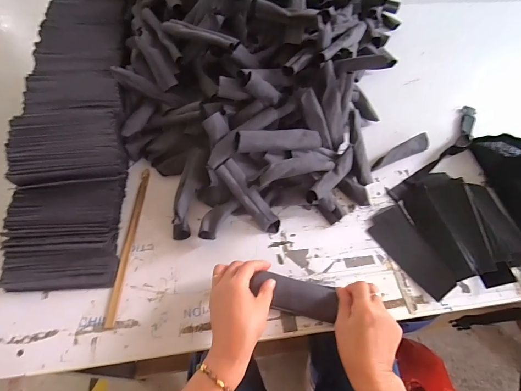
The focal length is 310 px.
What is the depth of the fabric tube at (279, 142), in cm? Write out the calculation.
Opposite edges: (237, 142), (321, 139)
Real size ~ 14.0 cm
Size in the image = sqrt((321 - 237)**2 + (142 - 139)**2) = 84 px
Depth = focal length * real size / size in the image = 310 * 14.0 / 84 = 51.7 cm
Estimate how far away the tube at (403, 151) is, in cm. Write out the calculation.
Opposite edges: (372, 166), (429, 143)
Real size ~ 12.2 cm
Size in the image = sqrt((429 - 372)**2 + (166 - 143)**2) = 61 px
Depth = focal length * real size / size in the image = 310 * 12.2 / 61 = 62.0 cm
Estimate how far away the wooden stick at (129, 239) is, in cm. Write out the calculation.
Opposite edges: (145, 169), (107, 329)
Real size ~ 26.6 cm
Size in the image = sqrt((145 - 107)**2 + (329 - 169)**2) = 164 px
Depth = focal length * real size / size in the image = 310 * 26.6 / 164 = 50.3 cm
